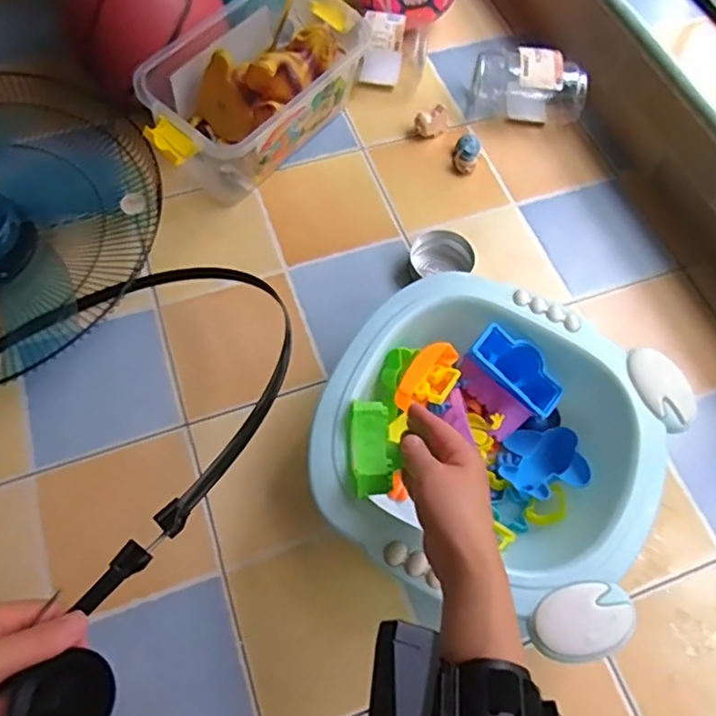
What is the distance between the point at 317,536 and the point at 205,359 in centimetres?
22.7

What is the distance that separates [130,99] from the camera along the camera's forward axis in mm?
765

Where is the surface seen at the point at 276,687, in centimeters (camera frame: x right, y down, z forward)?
(-7.1, 28.5, 53.5)

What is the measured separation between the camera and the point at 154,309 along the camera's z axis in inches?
26.83

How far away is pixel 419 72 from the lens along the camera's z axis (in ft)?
2.731

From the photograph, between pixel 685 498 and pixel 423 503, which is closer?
pixel 423 503

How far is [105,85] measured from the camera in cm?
74.3

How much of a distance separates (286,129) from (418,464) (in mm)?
446

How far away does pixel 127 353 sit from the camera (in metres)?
0.667

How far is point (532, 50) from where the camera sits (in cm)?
78.0

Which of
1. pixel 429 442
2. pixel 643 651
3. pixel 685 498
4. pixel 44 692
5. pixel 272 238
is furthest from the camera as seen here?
pixel 272 238

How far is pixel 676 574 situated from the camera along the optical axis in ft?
1.902

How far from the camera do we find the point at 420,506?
418 mm

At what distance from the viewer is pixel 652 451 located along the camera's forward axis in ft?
1.738

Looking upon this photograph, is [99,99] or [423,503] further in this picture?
[99,99]

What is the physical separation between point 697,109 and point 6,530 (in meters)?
0.834

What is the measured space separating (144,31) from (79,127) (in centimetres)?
17.3

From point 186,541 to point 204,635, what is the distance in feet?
0.273

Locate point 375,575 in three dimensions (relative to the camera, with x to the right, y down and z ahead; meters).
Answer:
(0.016, 0.200, 0.567)

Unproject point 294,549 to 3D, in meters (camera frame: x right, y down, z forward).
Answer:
(-0.060, 0.180, 0.581)

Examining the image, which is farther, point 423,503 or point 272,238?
point 272,238

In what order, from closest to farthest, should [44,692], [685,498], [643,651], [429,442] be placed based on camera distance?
1. [44,692]
2. [429,442]
3. [643,651]
4. [685,498]

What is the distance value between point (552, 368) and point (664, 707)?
12.22 inches
